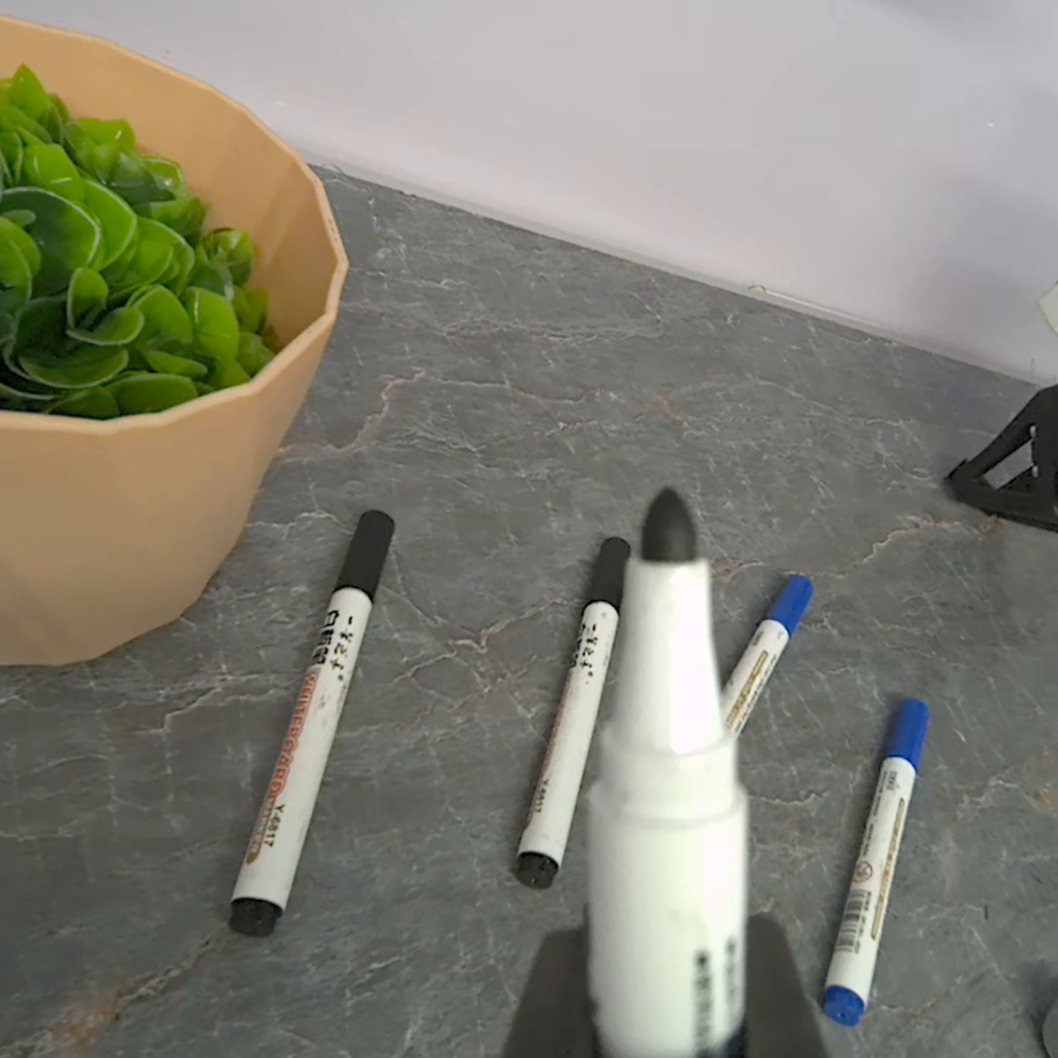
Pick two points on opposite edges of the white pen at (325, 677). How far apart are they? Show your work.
True span ≈ 13.8 cm
Opposite edges: (248, 935), (376, 511)
Span in pixels = √((376 - 248)² + (935 - 511)²) = 443 px
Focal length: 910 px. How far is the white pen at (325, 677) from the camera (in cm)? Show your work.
Distance from the camera = focal length · true span / span in pixels = 910 · 13.8 / 443 = 28.3 cm
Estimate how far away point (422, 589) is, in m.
0.34
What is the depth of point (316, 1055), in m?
0.24
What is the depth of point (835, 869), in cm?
34.5
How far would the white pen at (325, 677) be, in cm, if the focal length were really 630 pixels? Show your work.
Distance from the camera = focal length · true span / span in pixels = 630 · 13.8 / 443 = 19.6 cm
